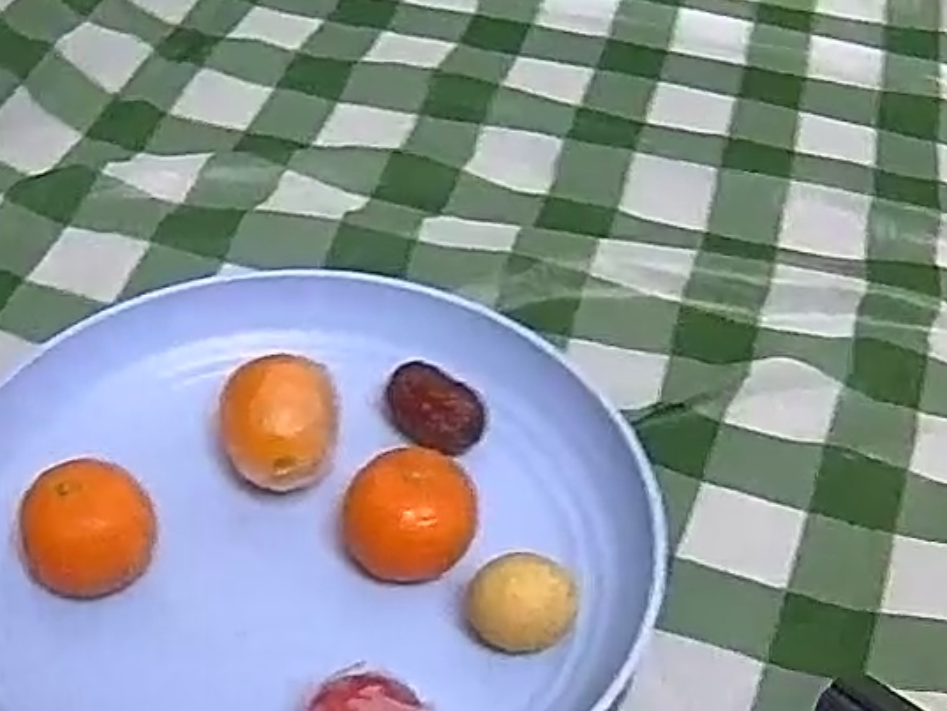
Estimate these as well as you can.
**Question:** If someone said the dark red fruit at x=439, y=410 is to the right of the orange fruit at x=87, y=514 in this photo, would they be right?
**Answer:** Yes

**Question:** If the dark red fruit at x=439, y=410 were pushed directly away from the orange fruit at x=87, y=514, would it move to the left or right in the image?
**Answer:** Right

